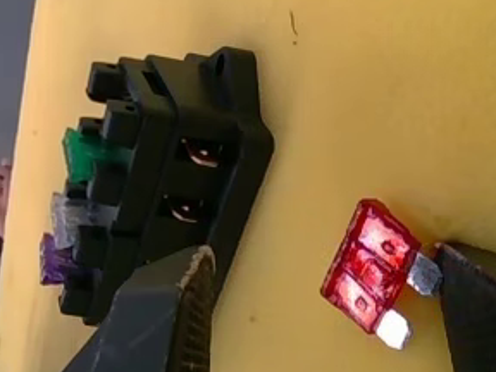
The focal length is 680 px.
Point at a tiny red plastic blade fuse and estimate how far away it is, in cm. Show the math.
Pixel: (365, 276)
Endpoints: (349, 316), (394, 217)
Size in pixels = sqrt((394 - 349)**2 + (316 - 217)**2) = 109 px
Actual size ~ 1.8 cm
Distance = focal length * actual size / size in pixels = 680 * 1.8 / 109 = 11.2 cm
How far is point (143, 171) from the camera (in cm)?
14.5
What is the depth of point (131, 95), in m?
0.145
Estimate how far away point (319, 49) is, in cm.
13.2
